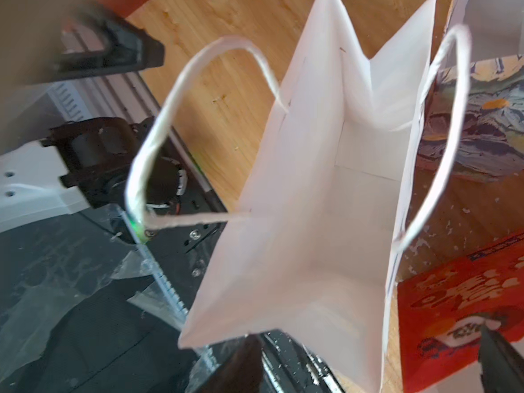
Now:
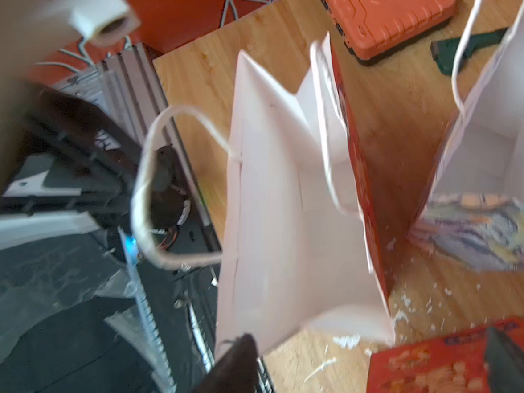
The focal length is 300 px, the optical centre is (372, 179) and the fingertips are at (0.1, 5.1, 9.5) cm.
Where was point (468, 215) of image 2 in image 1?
[482, 100]
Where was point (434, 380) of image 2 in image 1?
[466, 289]
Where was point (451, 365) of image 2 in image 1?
[481, 274]
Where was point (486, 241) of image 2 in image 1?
[503, 135]
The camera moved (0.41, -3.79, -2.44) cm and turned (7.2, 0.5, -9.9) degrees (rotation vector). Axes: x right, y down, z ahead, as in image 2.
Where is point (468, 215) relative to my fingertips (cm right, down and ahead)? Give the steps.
Match in image 1: (482, 100)
Lens distortion: small, but non-square pixels can throw off triangulation
Depth ≈ 23.0 cm
Right of the camera ≈ 7.4 cm
Down from the camera ≈ 2.6 cm
From the fingertips = (right, down, depth) − fingertips = (7.4, 2.6, 23.0) − (0.1, 5.1, 9.5) = (7.3, -2.5, 13.5) cm
Would closing now pinch that exact spot? no
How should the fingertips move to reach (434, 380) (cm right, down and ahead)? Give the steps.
Match in image 1: (466, 289)
Lens distortion: small, but non-square pixels can throw off triangulation
Depth ≈ 28.2 cm
Right of the camera ≈ 5.9 cm
Down from the camera ≈ 17.7 cm
From the fingertips = (right, down, depth) − fingertips = (5.9, 17.7, 28.2) − (0.1, 5.1, 9.5) = (5.8, 12.6, 18.7) cm
Would closing now pinch that exact spot? no
